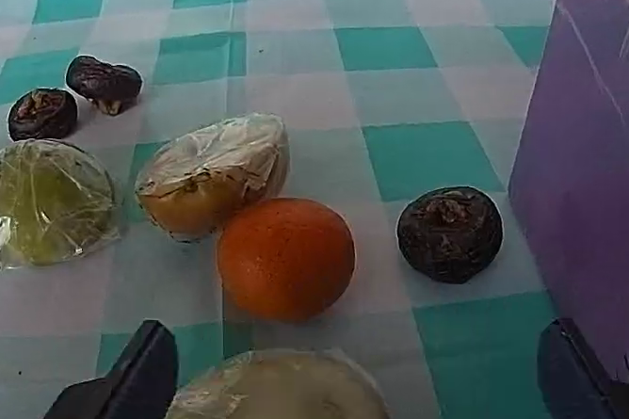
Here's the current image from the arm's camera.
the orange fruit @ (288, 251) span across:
46 mm
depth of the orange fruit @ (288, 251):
180 mm
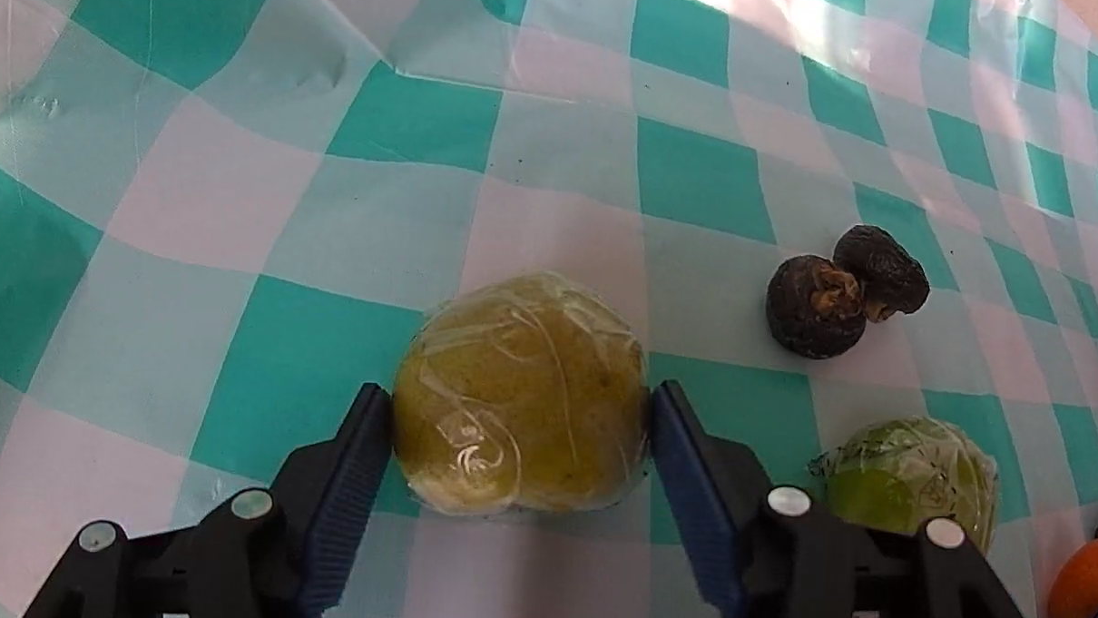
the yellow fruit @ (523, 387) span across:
52 mm
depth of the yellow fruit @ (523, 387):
104 mm
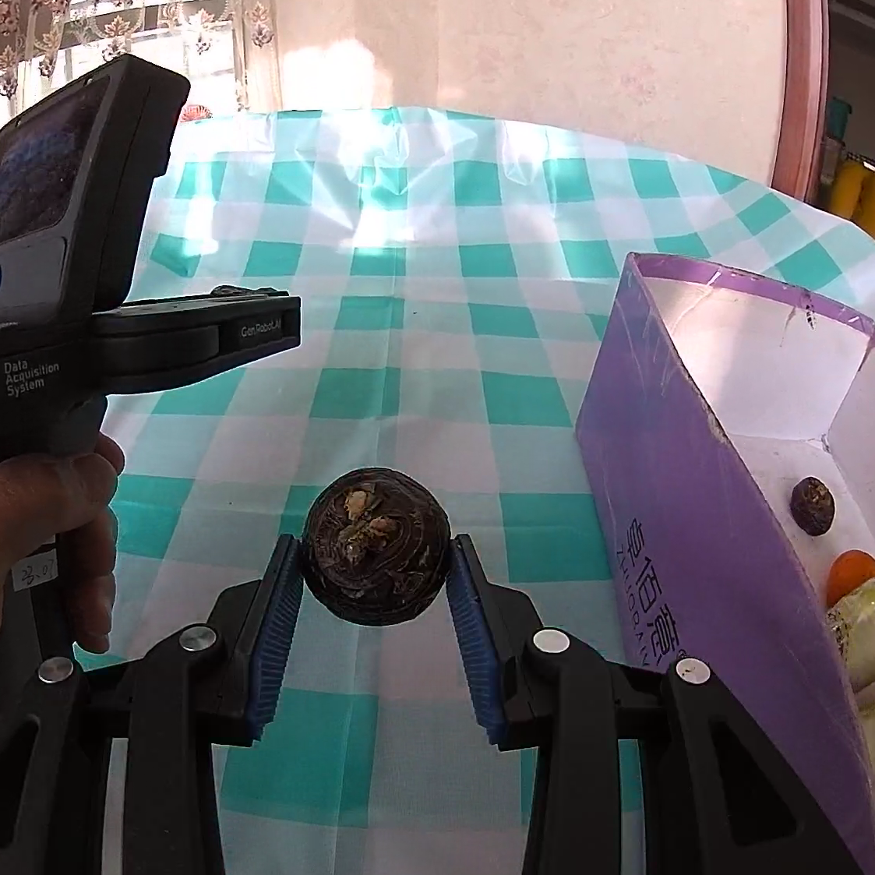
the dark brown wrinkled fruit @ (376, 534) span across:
35 mm
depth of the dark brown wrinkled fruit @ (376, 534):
108 mm
